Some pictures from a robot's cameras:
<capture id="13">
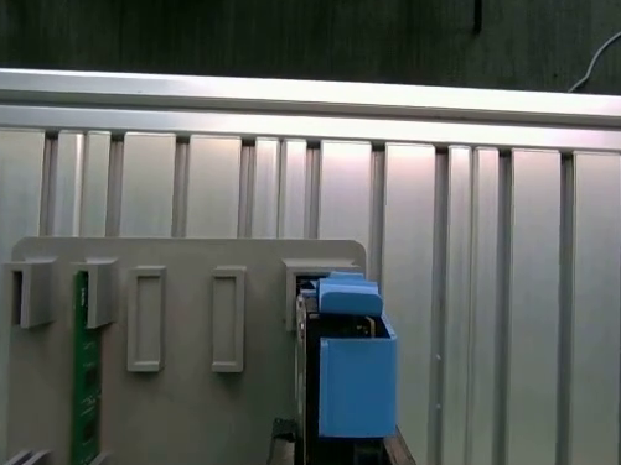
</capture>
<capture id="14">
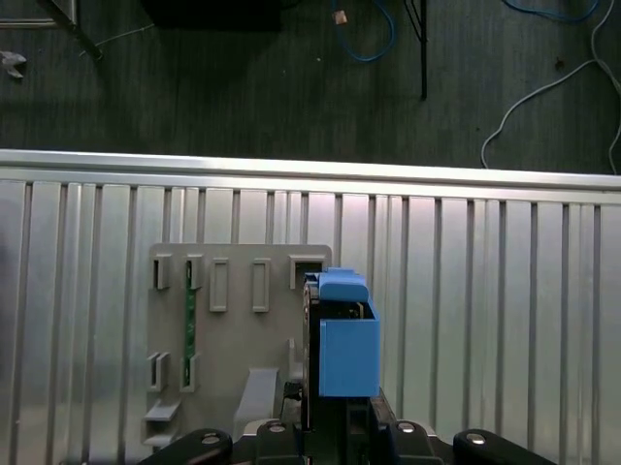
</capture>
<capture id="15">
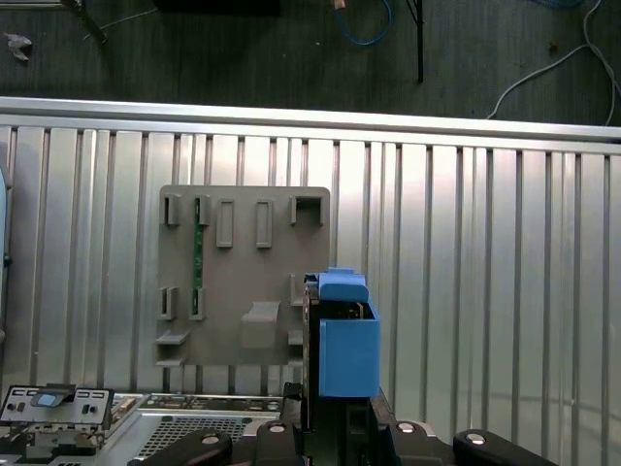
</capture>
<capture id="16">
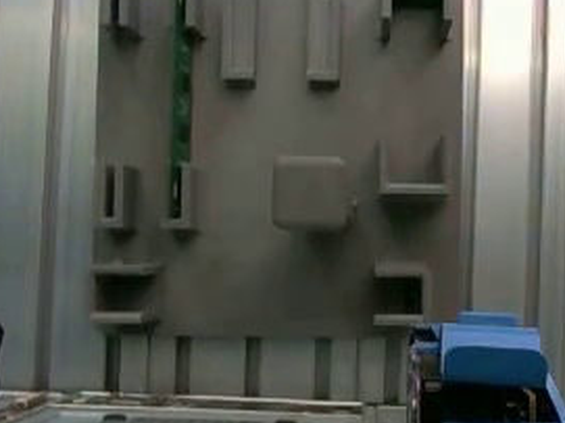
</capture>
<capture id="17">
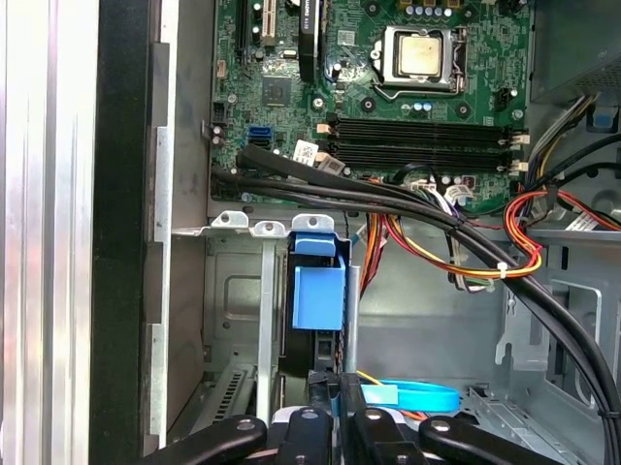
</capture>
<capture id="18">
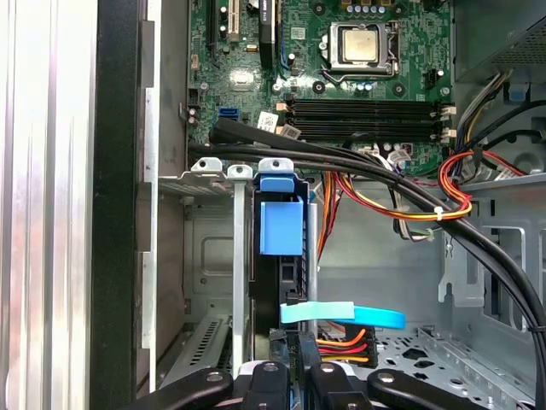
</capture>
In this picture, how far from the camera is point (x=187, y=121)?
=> Looks like 306 mm.
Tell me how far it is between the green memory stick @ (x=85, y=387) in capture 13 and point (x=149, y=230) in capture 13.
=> Around 94 mm, point to point.
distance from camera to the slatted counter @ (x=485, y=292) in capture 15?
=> About 487 mm from the camera.
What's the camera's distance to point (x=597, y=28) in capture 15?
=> That's 1392 mm.
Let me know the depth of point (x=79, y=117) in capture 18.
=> Close to 322 mm.
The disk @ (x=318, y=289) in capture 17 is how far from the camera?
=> Its depth is about 159 mm.
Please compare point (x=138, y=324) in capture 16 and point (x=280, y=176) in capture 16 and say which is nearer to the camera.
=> Closer: point (x=280, y=176) in capture 16
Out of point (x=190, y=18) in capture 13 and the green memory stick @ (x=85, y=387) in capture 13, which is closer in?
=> The green memory stick @ (x=85, y=387) in capture 13 is closer to the camera.
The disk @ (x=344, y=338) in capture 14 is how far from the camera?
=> Around 118 mm.
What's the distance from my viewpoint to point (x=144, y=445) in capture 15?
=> About 336 mm from the camera.
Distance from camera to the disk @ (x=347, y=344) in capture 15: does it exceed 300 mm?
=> No.
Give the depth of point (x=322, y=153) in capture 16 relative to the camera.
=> It's 471 mm away.
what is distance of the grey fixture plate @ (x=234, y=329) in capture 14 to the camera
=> It's 432 mm away.
